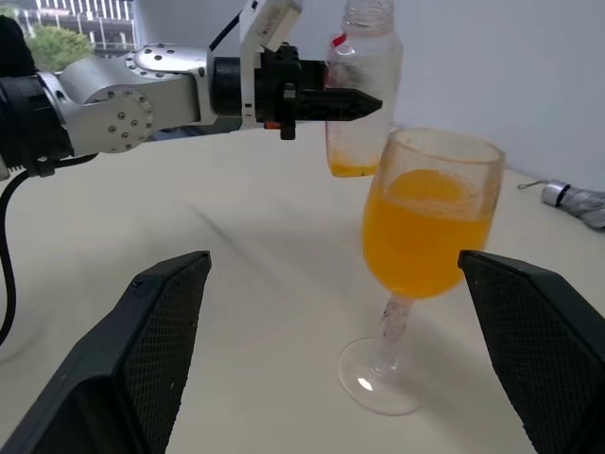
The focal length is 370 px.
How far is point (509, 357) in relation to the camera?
8.0 centimetres

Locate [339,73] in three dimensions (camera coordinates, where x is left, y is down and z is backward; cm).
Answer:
(-3.5, -12.7, -30.7)

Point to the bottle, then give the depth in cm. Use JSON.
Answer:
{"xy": [362, 85], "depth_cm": 30.8}

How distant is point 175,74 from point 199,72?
1.9cm

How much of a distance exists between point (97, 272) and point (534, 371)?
1.200 ft

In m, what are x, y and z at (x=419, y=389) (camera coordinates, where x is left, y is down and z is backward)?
(-0.087, 0.115, -0.264)

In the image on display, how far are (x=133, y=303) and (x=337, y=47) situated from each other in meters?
0.289

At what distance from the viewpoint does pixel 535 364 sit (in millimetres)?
72

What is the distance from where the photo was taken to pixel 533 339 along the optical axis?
0.072 m

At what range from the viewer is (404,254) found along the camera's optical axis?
0.665 feet

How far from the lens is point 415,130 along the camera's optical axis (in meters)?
0.208

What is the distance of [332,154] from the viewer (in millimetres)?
367

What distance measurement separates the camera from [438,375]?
0.276m

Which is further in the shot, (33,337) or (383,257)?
(33,337)

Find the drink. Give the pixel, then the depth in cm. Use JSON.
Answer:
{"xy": [425, 235], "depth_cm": 19.4}

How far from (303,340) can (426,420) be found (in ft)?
0.340

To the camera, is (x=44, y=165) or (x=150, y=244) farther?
(x=150, y=244)

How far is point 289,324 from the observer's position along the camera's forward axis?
1.024 ft

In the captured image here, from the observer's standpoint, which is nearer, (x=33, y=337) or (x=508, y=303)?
(x=508, y=303)
